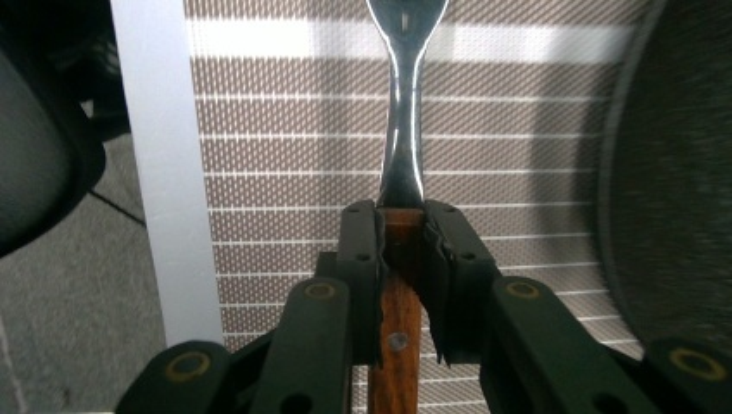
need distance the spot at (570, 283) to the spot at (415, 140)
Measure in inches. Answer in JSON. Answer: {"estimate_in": 4.0}
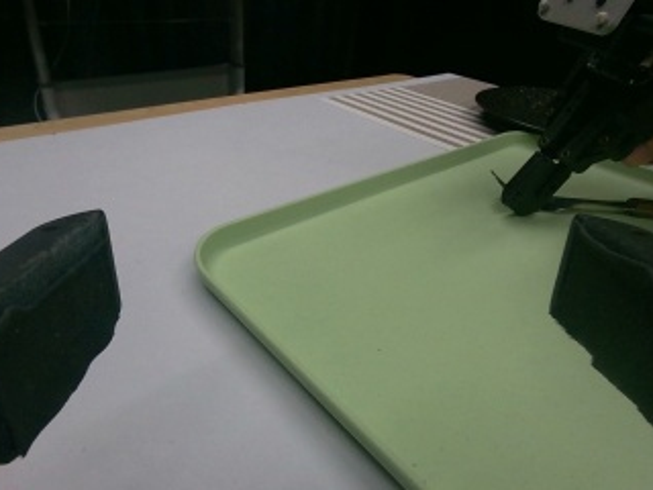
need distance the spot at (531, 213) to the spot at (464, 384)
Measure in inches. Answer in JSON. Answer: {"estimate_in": 6.9}
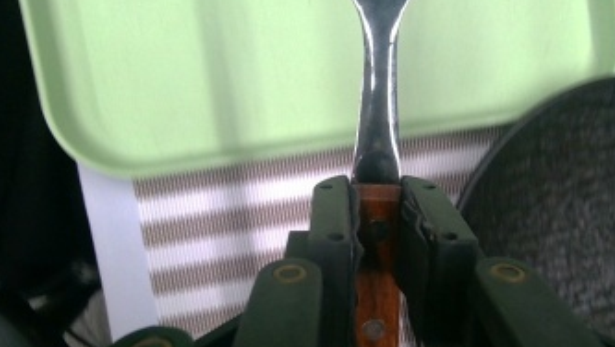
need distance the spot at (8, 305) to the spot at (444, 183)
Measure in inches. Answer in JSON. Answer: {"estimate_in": 8.5}
